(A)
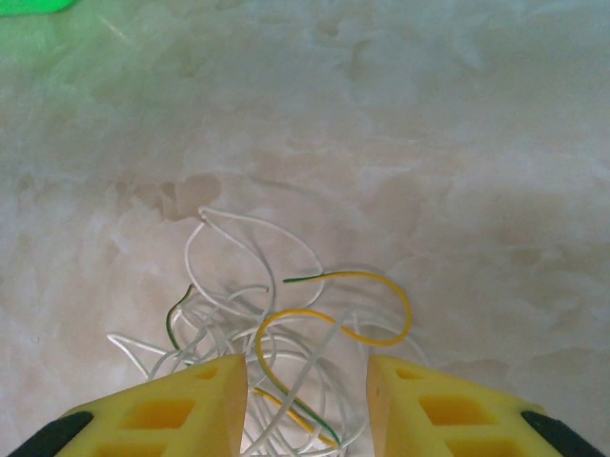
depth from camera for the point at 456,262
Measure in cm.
Looks like 13.7 cm.
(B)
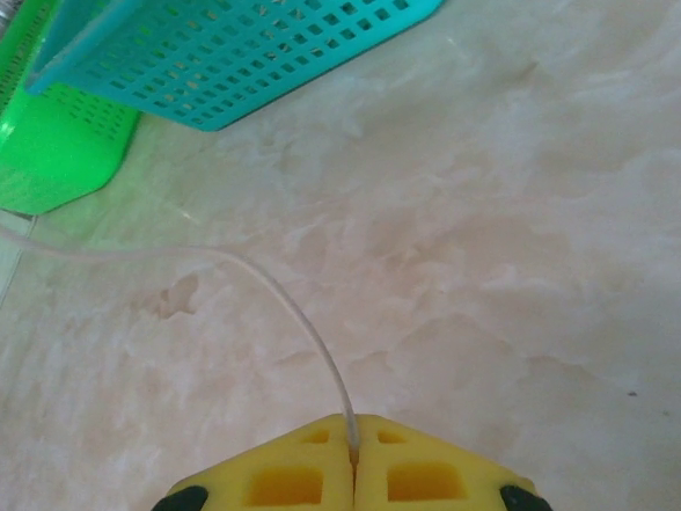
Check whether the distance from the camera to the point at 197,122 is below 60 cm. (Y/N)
Y
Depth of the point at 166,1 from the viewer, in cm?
It's 20.3 cm away.
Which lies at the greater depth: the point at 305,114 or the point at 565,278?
The point at 305,114.
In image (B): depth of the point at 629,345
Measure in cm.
Close to 12.3 cm.
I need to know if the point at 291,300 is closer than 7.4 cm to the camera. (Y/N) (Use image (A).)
N
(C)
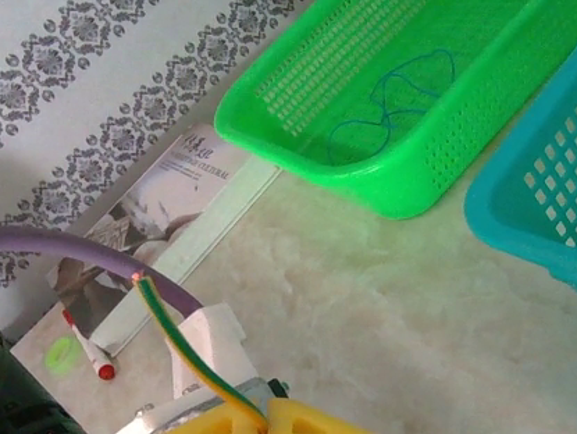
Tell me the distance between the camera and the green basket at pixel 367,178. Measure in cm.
Roughly 37.8 cm.
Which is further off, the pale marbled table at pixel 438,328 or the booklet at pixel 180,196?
The farther one is the booklet.
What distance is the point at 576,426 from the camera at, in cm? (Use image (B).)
Approximately 12.3 cm.
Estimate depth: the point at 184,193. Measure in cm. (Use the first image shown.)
That's 19.6 cm.
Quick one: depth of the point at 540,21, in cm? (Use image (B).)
18.8 cm or so.
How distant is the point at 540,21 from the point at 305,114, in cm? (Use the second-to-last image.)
It's about 13.2 cm.
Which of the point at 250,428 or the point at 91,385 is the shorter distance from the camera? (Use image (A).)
That's the point at 250,428.
